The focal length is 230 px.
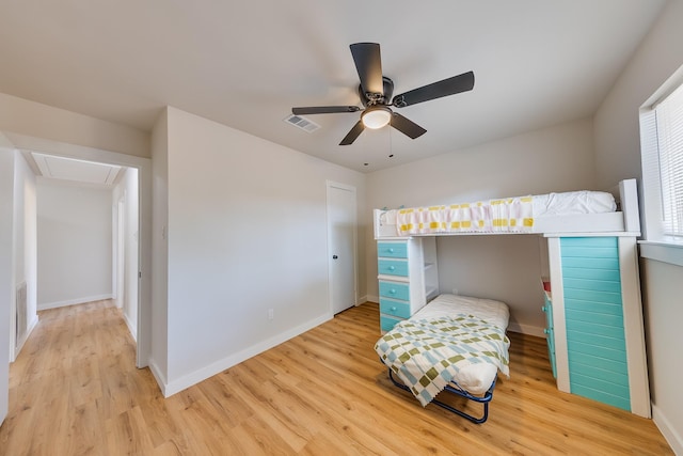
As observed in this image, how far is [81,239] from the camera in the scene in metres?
4.80

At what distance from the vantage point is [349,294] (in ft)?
12.9

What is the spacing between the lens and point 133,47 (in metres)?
1.39

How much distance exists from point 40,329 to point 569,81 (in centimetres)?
689

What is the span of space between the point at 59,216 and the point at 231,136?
505 centimetres

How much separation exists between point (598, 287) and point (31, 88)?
4.45m

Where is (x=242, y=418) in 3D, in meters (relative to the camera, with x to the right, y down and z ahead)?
(-0.71, 1.37, 1.65)

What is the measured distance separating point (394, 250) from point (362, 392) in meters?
1.54

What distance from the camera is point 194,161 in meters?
2.13

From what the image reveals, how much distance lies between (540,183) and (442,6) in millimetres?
2444

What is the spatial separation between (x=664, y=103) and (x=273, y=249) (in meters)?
3.29

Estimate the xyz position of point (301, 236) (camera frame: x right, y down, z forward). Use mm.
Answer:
(-545, 116, 3115)

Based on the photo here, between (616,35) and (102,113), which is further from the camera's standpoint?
(102,113)

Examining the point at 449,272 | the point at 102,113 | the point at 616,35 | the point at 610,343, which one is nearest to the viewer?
the point at 616,35

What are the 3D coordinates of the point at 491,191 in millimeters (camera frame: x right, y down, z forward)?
(1957, -474, 2986)

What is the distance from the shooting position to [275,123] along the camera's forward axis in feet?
7.70

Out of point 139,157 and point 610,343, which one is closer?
point 610,343

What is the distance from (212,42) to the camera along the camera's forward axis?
138cm

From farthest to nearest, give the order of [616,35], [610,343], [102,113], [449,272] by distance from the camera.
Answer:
[449,272], [102,113], [610,343], [616,35]

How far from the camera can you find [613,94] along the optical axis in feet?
6.21

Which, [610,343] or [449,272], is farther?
[449,272]

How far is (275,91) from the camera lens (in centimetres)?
184

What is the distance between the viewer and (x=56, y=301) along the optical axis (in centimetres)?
445
